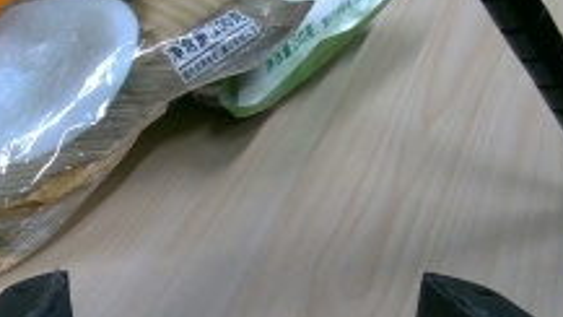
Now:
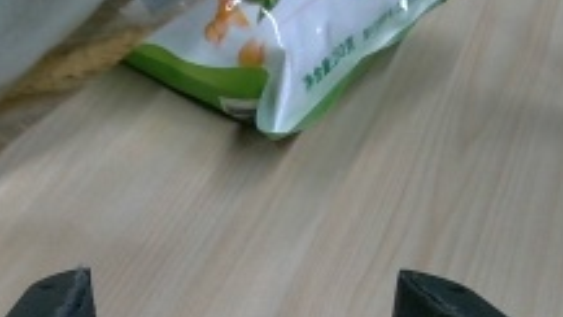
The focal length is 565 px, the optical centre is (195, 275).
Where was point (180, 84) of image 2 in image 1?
hidden
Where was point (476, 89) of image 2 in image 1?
[439, 73]
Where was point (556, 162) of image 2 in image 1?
[518, 133]
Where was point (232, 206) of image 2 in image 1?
[203, 182]
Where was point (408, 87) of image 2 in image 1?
[374, 73]
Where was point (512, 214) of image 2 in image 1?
[474, 180]
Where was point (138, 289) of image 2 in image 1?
[114, 257]
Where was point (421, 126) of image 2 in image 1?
[386, 106]
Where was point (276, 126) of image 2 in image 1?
[239, 102]
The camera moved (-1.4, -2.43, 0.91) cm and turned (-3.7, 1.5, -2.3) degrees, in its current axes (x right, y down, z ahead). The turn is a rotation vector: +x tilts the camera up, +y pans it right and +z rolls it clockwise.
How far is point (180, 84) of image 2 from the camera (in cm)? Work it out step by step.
In image 1: hidden, so can't triangulate
Estimated depth ~ 22.3 cm
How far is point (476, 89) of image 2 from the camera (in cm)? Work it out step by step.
In image 1: (439, 73)
Lens distortion: small
With the camera's turn undone = (439, 73) rotated by (3.7, -1.5, 2.3) degrees = (436, 43)
Disparity in y = 43 - 89 = -46 px
Pixels from centre = 43 - 275 = -232 px
Depth = (focal length * move down - pixels from centre * move ahead) / disparity = (565 * (-2.43) - (-232) * 0.91) / (-46) = (-1372.95 - (-211.12)) / (-46) = -1161.83 / (-46) = 25.3 cm
